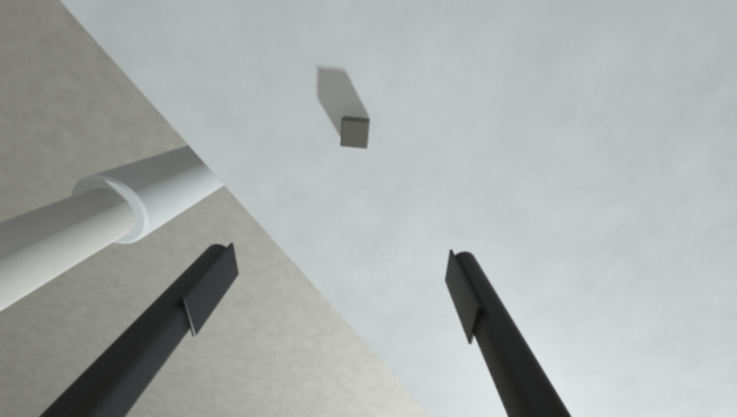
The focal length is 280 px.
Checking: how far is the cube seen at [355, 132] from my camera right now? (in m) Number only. 0.287
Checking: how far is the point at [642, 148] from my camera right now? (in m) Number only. 0.312
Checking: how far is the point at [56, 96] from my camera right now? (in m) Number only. 1.106
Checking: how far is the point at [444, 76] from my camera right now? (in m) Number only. 0.290
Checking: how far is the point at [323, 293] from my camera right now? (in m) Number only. 0.404
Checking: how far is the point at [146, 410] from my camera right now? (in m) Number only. 1.874
